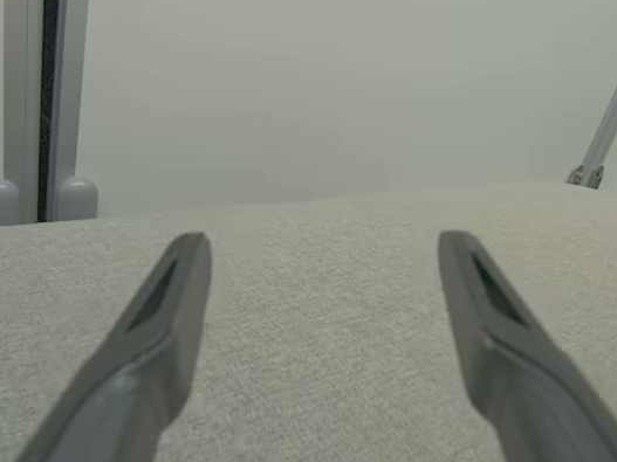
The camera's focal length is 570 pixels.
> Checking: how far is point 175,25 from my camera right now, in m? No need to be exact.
I'd say 0.56m.
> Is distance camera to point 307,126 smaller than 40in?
yes
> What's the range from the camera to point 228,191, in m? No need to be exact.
Looks like 0.70m.
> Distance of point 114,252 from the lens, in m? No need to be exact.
Roughly 0.27m from the viewpoint.
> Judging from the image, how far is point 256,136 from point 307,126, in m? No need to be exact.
About 0.07m apart.
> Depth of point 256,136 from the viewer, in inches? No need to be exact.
Around 27in.
